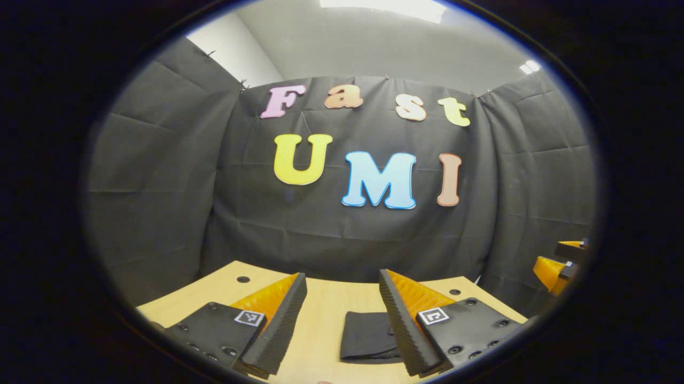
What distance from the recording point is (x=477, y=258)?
802 mm

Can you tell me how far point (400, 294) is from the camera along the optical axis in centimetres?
10.6

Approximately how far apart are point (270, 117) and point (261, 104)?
0.747 ft

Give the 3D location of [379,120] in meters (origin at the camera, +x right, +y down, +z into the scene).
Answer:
(0.242, -0.560, 1.012)

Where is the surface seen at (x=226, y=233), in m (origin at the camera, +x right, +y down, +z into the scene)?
(-0.838, 0.317, 1.009)

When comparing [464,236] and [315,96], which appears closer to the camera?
[464,236]

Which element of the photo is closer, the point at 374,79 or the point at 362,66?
the point at 374,79

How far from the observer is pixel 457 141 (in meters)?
0.95

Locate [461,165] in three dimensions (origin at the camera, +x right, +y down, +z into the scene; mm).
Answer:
(790, -230, 922)

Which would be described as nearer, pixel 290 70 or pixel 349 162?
pixel 349 162

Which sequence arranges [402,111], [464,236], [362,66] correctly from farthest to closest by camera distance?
[362,66], [402,111], [464,236]

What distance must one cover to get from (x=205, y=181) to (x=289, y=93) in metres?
1.05

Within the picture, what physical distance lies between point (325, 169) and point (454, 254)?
989 mm

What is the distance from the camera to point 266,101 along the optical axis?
113.6 centimetres

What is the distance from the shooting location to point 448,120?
3.214 feet

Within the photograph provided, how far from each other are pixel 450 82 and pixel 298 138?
2.43m

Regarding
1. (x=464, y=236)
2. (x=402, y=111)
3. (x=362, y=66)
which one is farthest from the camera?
(x=362, y=66)

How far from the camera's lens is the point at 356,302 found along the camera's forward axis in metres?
0.56

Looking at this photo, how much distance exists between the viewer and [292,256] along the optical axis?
90.7 centimetres

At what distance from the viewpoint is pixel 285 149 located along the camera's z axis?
1032mm

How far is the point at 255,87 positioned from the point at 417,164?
5.390ft

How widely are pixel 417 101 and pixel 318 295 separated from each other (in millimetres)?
1513

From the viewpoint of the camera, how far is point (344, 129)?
1.02 m
